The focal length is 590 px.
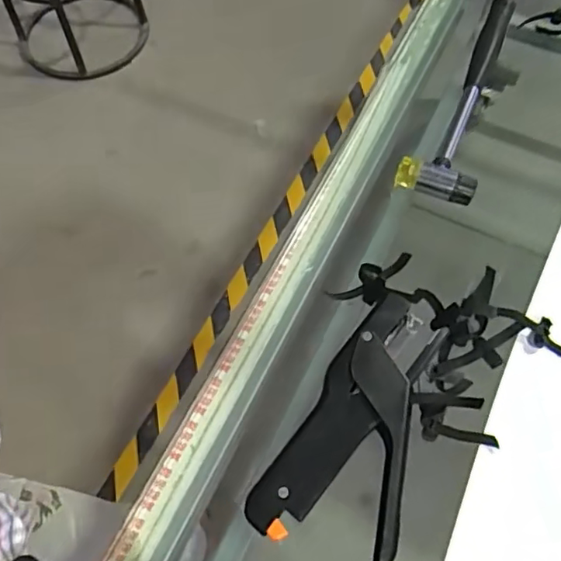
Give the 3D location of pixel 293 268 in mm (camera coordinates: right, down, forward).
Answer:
(10, -10, 456)

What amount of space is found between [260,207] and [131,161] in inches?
15.44

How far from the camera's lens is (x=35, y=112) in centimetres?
162.8

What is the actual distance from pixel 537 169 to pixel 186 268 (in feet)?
2.880

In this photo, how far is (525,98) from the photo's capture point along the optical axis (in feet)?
4.640

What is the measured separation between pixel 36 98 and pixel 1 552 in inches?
63.73

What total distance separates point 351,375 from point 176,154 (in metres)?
1.240

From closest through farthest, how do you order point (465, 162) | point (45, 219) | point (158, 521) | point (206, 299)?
1. point (158, 521)
2. point (206, 299)
3. point (465, 162)
4. point (45, 219)

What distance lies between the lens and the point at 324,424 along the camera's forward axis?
1.217 ft

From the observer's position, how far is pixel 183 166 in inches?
59.48

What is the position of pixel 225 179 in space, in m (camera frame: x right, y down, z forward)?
(-0.139, -0.255, 1.481)

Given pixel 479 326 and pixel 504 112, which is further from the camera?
pixel 504 112

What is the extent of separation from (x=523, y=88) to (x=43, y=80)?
1.271 metres

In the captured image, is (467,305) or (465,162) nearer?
(467,305)

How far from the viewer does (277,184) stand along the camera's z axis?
1.391 meters

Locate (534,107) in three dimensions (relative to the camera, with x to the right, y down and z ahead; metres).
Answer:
(0.619, -0.422, 1.427)

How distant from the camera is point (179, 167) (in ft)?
4.952

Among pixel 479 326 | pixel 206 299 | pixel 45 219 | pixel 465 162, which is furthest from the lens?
pixel 45 219

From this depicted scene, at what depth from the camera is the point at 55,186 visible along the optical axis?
5.381ft

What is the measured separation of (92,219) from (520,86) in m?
1.130

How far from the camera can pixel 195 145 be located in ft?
4.994

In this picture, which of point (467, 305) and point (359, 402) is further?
point (467, 305)

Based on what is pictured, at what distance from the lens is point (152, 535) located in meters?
0.370
